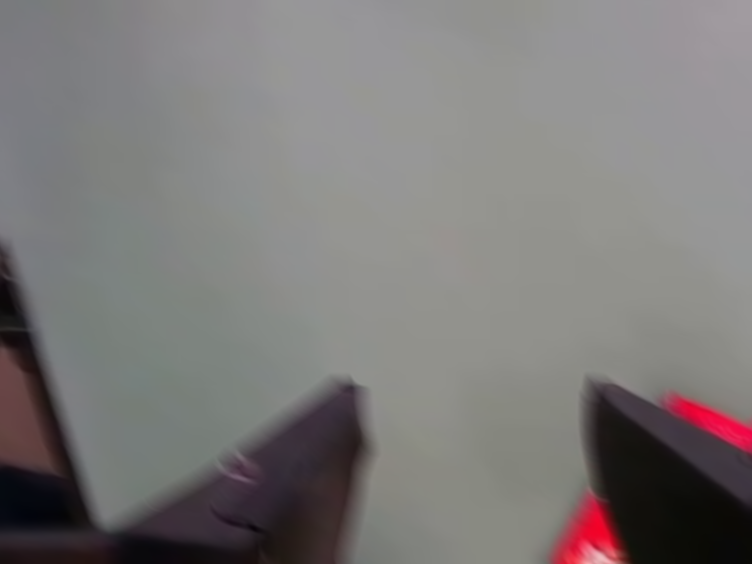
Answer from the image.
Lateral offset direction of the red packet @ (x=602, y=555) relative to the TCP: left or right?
right
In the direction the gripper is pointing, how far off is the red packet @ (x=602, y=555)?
approximately 6.5 inches
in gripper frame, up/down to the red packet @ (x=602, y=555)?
down 7.4 inches
